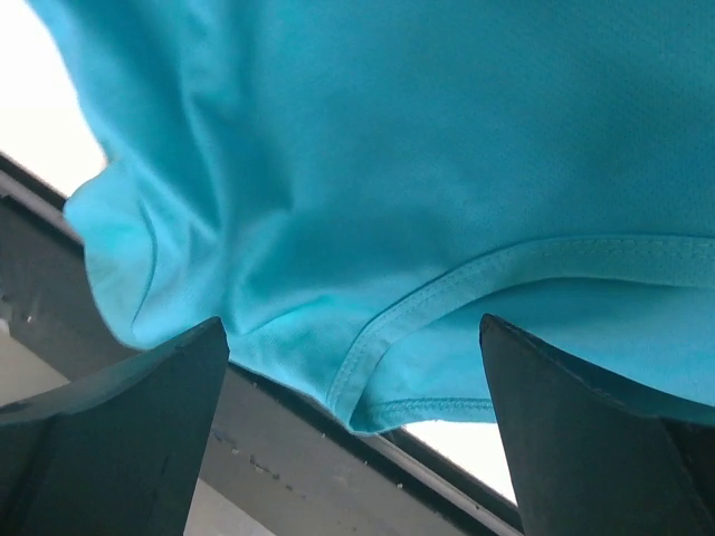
farther from camera: the spot at (409, 193) than the spot at (644, 404)?
=> Yes
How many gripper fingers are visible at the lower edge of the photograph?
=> Two gripper fingers.
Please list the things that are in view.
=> Blue-green fabric, dark gripper fingers, white surface, dark bar
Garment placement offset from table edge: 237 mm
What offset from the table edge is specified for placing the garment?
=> The specified offset from the table edge is 237 mm.
How far away from the viewer does the spot at (137, 154) sit, in cm? Round it. Write numbers in words.
=> Seventeen centimetres
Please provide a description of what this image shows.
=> A wrinkled blue-green fabric item with stitched hems lies on a white surface beside a dark bar, with two dark gripper fingers in the foreground.
Is the spot at (279, 447) less than 10 centimetres out from the lens?
=> No
